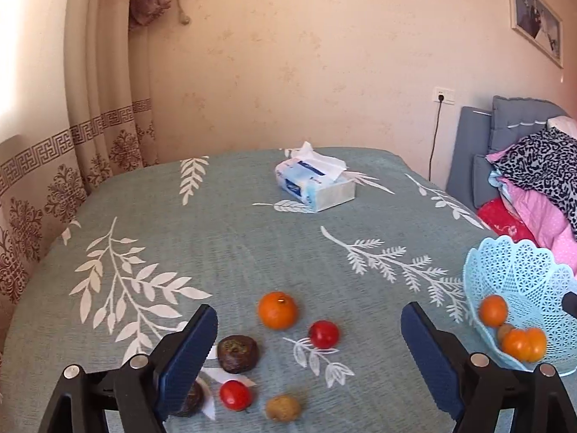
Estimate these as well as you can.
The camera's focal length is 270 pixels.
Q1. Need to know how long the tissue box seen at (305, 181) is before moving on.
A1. 0.147 metres

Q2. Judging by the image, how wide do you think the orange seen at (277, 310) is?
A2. 0.038 metres

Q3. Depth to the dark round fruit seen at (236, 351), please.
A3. 0.215 metres

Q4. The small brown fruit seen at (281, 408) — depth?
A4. 0.174 metres

